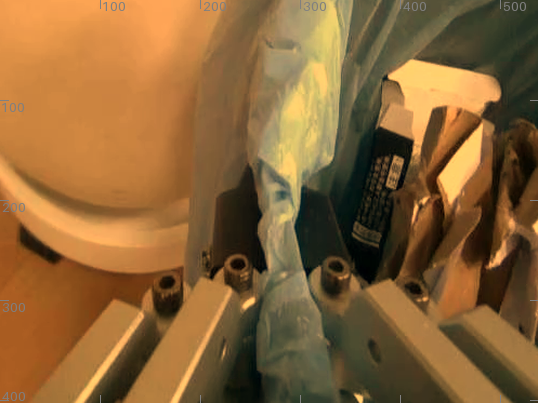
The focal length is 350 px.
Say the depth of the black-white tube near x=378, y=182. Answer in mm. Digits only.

196

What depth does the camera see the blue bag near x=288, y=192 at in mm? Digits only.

108

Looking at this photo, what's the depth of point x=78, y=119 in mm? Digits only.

226

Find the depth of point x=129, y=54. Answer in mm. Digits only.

199

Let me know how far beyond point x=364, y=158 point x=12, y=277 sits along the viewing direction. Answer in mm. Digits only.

196

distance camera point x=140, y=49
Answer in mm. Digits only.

198

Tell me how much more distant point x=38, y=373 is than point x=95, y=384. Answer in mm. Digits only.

302

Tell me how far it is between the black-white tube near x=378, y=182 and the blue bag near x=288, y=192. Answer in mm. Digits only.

103

